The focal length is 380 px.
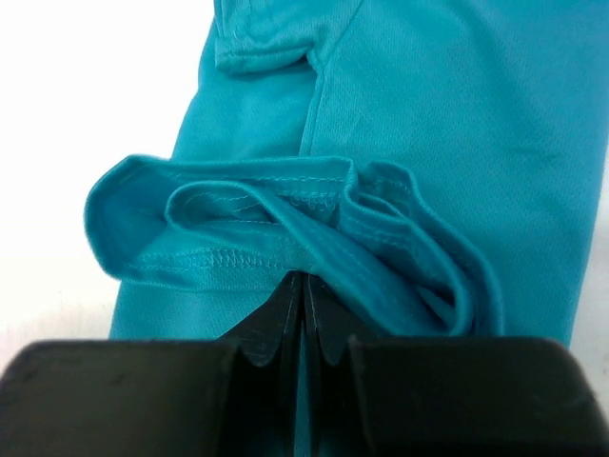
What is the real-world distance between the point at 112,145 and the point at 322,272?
15.7 centimetres

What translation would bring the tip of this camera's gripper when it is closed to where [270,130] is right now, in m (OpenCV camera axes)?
(-0.011, -0.061, 0.014)

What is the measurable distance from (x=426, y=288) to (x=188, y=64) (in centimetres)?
17.3

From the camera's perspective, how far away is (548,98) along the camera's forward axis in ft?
0.445

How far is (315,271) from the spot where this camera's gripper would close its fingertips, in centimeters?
1.7

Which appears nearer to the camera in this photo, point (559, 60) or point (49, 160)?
point (559, 60)

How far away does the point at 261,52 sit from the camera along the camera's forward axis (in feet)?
0.555

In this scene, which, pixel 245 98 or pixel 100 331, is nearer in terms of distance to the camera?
pixel 245 98

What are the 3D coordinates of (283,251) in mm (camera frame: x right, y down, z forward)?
(-7, 9, 140)

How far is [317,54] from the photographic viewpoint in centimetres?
16.2

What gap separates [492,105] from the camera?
5.46 inches

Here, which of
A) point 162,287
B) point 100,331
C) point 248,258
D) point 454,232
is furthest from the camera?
point 100,331

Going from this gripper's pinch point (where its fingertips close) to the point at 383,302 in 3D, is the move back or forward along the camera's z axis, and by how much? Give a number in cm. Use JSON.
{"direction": "back", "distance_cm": 2.6}

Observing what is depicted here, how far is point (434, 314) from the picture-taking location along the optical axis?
0.128 metres

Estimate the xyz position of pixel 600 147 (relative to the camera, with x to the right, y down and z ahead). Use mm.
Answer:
(107, -29, 133)

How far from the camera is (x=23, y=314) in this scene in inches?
8.66

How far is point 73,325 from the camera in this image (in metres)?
0.208

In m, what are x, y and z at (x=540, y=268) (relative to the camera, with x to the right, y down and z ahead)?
(0.082, 0.014, 0.127)

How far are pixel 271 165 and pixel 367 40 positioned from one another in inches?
2.67

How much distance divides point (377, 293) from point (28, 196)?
8.96 inches

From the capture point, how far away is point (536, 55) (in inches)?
5.44

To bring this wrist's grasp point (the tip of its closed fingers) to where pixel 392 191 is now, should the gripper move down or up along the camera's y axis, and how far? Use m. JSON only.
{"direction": "up", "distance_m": 0.032}

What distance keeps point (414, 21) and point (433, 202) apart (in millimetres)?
76

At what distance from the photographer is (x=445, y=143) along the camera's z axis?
13.8cm

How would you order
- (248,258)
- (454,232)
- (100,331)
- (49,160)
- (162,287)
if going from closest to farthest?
(454,232)
(248,258)
(162,287)
(100,331)
(49,160)

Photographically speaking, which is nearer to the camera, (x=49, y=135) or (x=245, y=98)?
(x=245, y=98)

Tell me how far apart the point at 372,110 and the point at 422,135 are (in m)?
0.022
